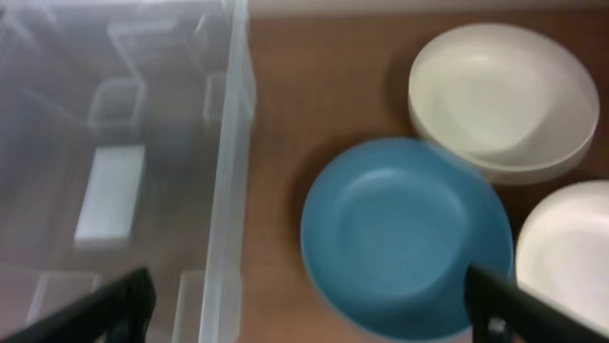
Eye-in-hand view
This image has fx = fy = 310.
The gap from the gripper tips to the white dish @ 563,241 is around 37.1 centimetres.
Measured at the fingertips, my distance to the blue bowl @ 404,218 is 28.7 centimetres.
For alignment with the white bowl @ 504,95, the direction of travel is right.
